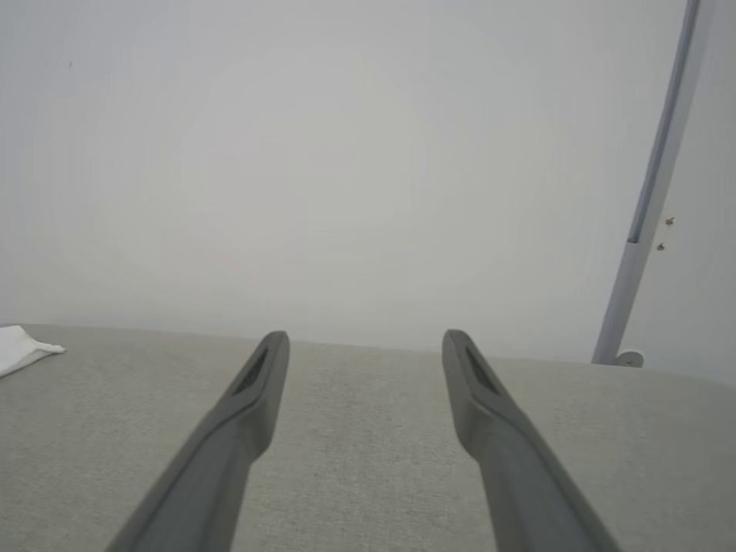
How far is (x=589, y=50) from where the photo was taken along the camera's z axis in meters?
0.461

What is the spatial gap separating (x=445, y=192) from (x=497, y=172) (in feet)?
0.234

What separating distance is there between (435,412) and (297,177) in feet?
1.192

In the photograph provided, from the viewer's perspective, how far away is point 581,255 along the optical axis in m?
0.545

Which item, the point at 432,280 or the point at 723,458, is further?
the point at 432,280

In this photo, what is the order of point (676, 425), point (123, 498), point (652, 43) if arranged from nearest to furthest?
point (123, 498) → point (676, 425) → point (652, 43)

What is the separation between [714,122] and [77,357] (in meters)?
0.863

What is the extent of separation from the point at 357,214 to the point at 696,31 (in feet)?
1.588

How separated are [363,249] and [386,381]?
234 mm

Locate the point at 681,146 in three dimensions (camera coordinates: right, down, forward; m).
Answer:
(0.429, -0.177, 0.522)

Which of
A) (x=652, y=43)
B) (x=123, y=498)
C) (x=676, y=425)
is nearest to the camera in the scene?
(x=123, y=498)

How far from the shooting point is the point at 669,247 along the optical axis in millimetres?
576

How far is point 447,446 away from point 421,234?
0.317 m

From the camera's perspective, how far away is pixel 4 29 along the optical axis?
49.2 cm

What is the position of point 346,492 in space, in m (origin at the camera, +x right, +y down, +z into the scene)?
(-0.015, 0.150, 0.263)

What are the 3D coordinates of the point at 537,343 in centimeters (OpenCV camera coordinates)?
(26.0, 10.4, 59.5)

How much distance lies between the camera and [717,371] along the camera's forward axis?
25.11 inches

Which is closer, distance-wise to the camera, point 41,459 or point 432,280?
point 41,459

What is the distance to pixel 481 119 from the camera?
1.621 ft

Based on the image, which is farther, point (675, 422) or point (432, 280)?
point (432, 280)

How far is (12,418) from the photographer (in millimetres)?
325

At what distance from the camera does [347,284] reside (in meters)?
0.589

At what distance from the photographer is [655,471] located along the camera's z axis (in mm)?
289
